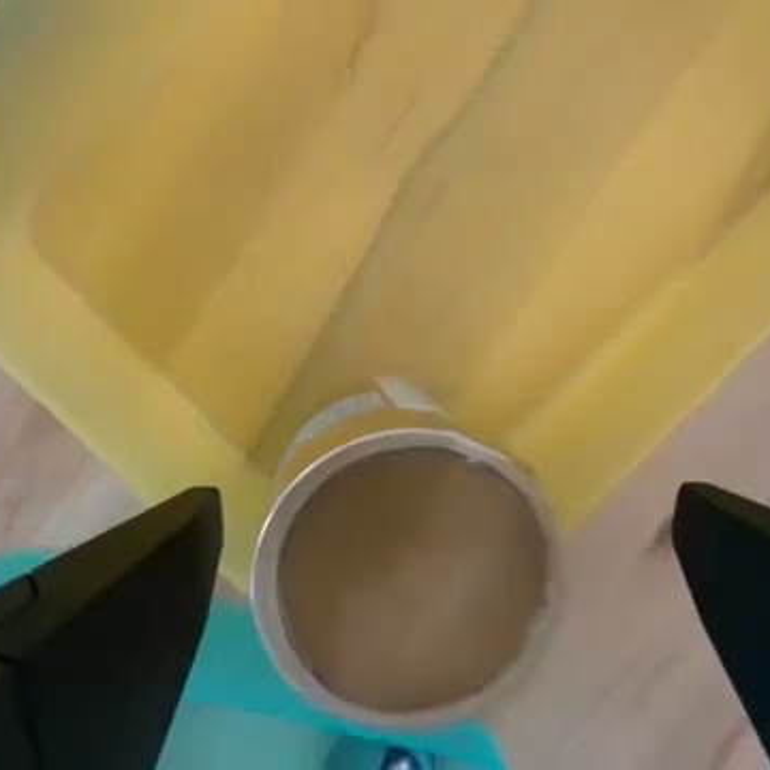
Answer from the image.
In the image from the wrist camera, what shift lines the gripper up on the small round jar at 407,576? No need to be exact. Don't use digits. Six millimetres to the left / twenty-one millimetres down.
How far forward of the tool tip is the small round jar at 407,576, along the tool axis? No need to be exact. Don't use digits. Thirteen millimetres.
